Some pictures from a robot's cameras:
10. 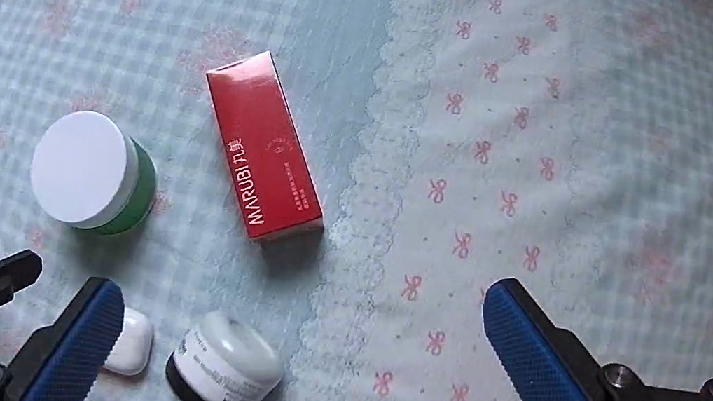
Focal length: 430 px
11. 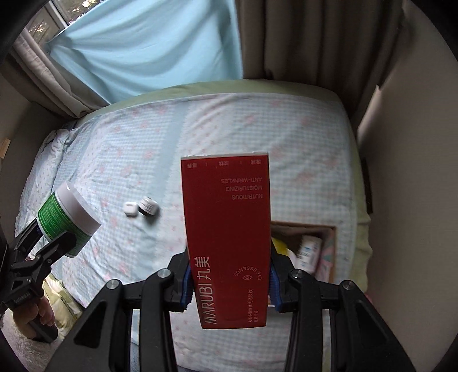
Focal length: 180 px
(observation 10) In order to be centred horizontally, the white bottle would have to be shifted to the right.
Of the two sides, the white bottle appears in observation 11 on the right.
